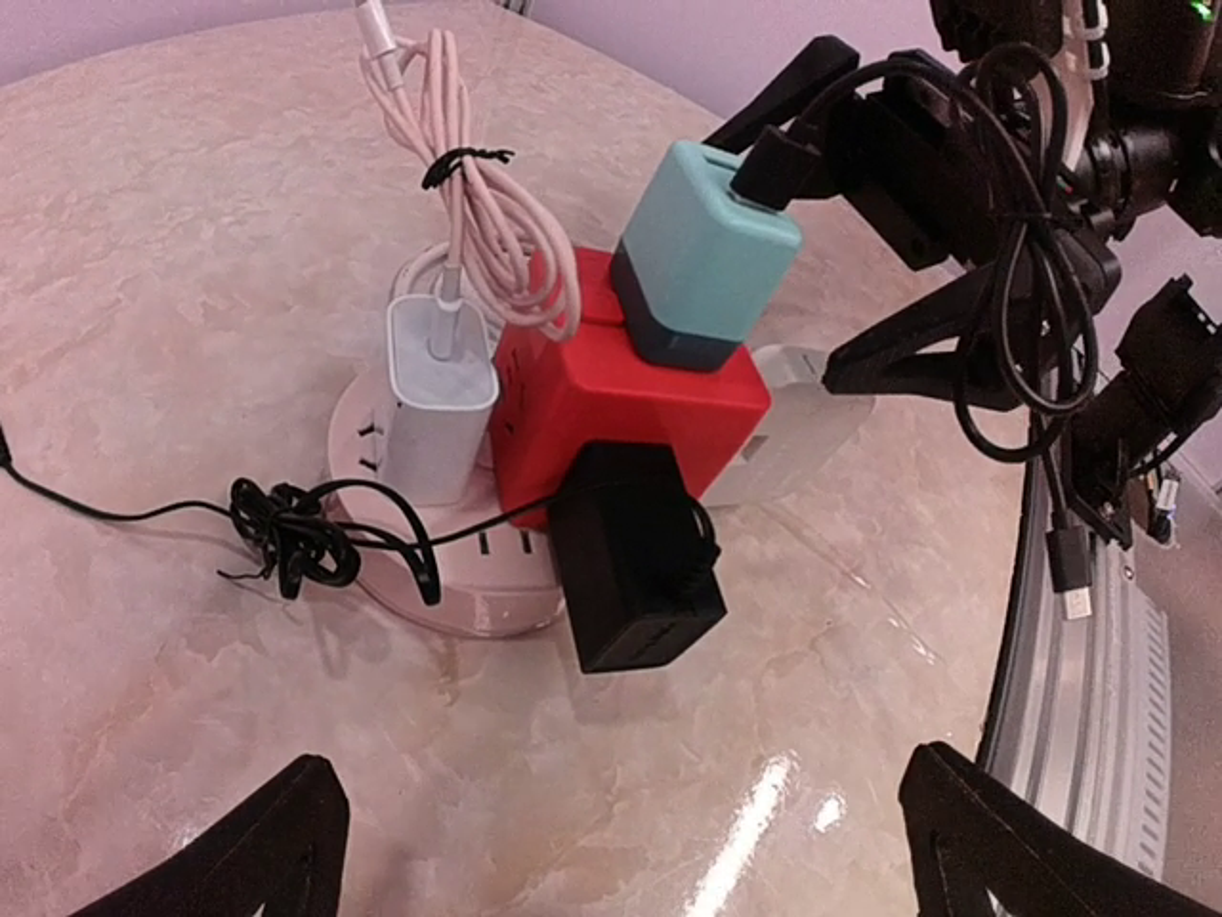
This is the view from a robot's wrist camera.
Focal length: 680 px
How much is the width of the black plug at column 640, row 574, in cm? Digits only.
4
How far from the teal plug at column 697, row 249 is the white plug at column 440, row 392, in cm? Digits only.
7
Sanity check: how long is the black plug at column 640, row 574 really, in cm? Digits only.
6
